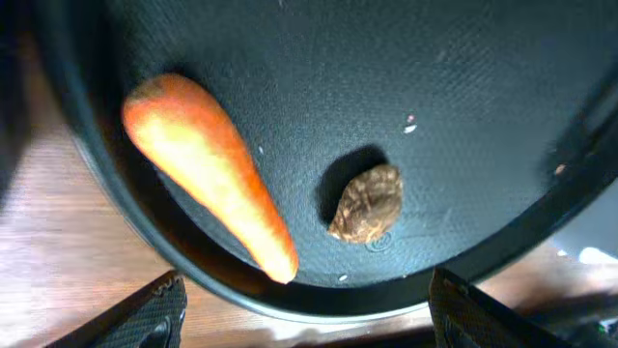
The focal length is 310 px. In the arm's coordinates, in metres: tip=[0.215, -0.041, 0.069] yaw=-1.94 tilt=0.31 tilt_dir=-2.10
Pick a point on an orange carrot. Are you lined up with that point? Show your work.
Orange carrot: at (209, 169)
Going straight down, the gripper lands at: (267, 183)
Gap right in the picture ≈ -0.024 m
Gap up in the picture ≈ 0.018 m
Picture right, in the arm's axes = (cos(yaw), sin(yaw)) = (cos(-1.94), sin(-1.94)) = (-0.361, -0.933)
Picture up, in the arm's axes = (-sin(yaw), cos(yaw)) = (0.933, -0.361)
Move = gap right × picture right + gap up × picture up = -0.024 × (-0.361, -0.933) + 0.018 × (0.933, -0.361) = (0.025, 0.016) m
Goal = tip + move = (0.215, -0.041) + (0.025, 0.016) = (0.240, -0.025) m
Length of the move = √(0.025² + 0.016²) = 0.030 m
Lined up (within 0.02 m)? 0.030 ≥ 0.02, so no
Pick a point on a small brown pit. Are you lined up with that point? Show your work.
Small brown pit: at (367, 202)
Going straight down, the gripper lands at: (267, 183)
Gap right in the picture ≈ 0.055 m
Gap up in the picture ≈ -0.022 m
Picture right, in the arm's axes = (cos(yaw), sin(yaw)) = (cos(-1.94), sin(-1.94)) = (-0.361, -0.933)
Picture up, in the arm's axes = (-sin(yaw), cos(yaw)) = (0.933, -0.361)
Move = gap right × picture right + gap up × picture up = 0.055 × (-0.361, -0.933) + (-0.022) × (0.933, -0.361) = (-0.040, -0.043) m
Goal = tip + move = (0.215, -0.041) + (-0.040, -0.043) = (0.175, -0.084) m
Length of the move = √((-0.040)² + (-0.043)²) = 0.059 m
Lined up (within 0.02 m)? 0.059 ≥ 0.02, so no
